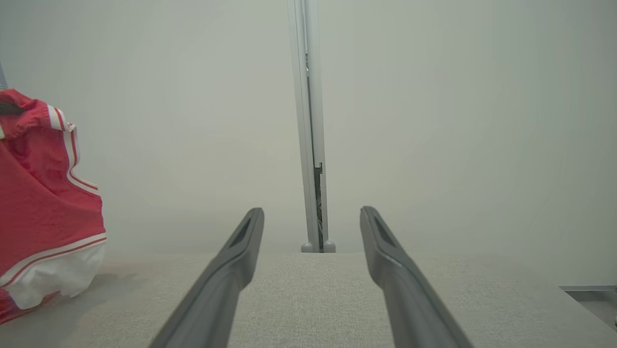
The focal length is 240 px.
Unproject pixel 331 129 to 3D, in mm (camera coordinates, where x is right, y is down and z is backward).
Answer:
(67, -128, -706)

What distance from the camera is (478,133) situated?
65.2cm

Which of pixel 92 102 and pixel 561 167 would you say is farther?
pixel 92 102

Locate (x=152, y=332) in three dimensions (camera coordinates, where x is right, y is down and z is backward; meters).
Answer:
(-0.198, 0.201, -0.283)

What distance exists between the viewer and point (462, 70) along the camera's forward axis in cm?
62.8

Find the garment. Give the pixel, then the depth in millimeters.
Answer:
(42, 203), 300 millimeters

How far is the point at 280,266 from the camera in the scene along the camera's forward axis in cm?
43.3

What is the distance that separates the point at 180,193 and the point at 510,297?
2.831 feet

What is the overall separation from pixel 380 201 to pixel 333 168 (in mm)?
177

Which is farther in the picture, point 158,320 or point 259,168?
point 259,168

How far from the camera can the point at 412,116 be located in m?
0.668

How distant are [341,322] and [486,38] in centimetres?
73.4

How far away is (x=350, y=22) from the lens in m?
0.643

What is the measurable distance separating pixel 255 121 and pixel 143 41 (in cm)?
39.6

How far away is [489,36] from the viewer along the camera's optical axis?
1.980 ft

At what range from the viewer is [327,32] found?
0.655 m

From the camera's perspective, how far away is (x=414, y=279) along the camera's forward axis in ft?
0.220

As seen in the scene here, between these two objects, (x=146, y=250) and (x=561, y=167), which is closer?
(x=561, y=167)
